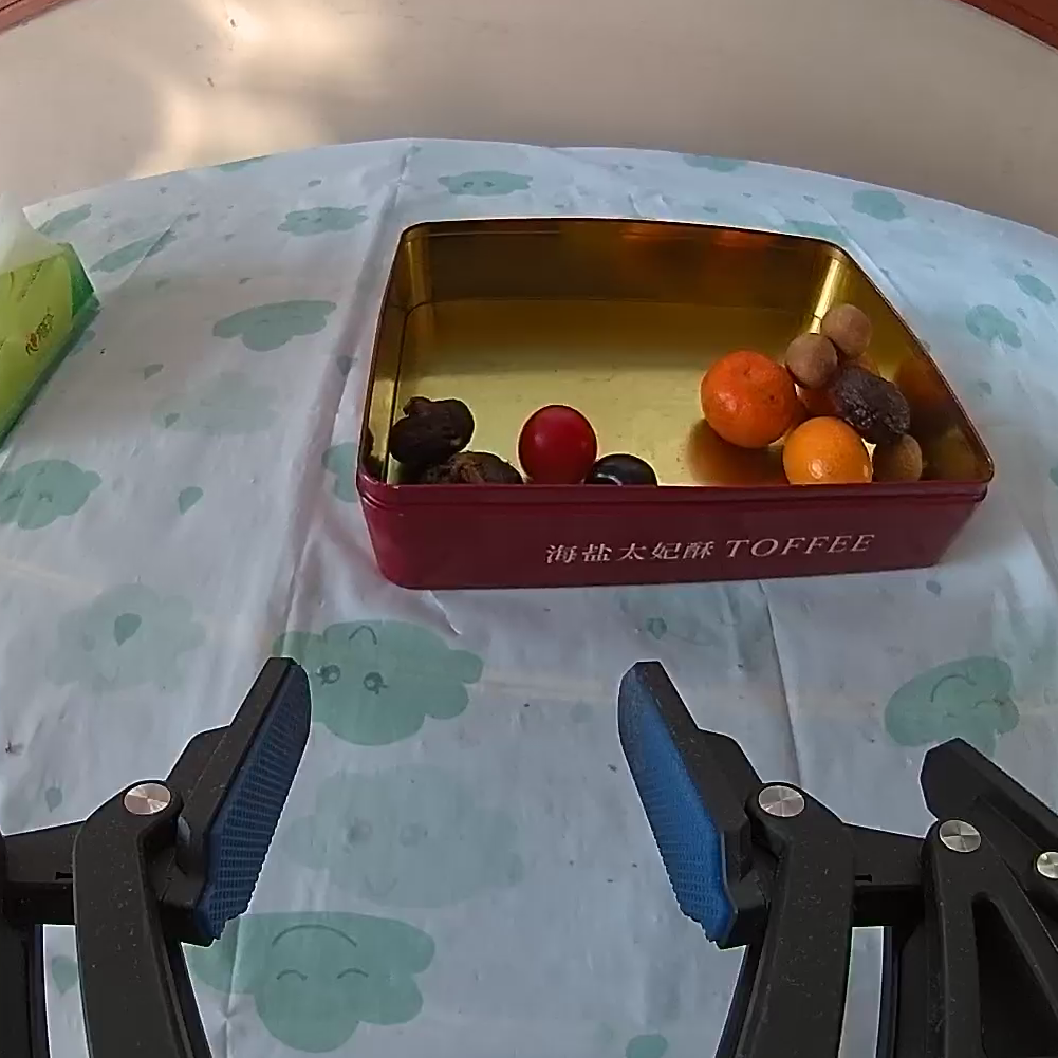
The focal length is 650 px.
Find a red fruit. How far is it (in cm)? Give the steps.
Position in the image: (554, 446)
Opposite edges: (519, 442), (597, 446)
Size in pixels = sqrt((597 - 519)^2 + (446 - 442)^2) = 78 px
Real size: about 2.9 cm
Depth = focal length * real size / size in pixels = 650 * 2.9 / 78 = 24.2 cm
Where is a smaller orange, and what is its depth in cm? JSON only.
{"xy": [824, 450], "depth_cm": 22.2}
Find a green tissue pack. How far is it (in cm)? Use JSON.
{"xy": [14, 302], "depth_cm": 28.8}
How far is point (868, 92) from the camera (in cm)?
47.8
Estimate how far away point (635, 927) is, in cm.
14.9
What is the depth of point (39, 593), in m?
0.228
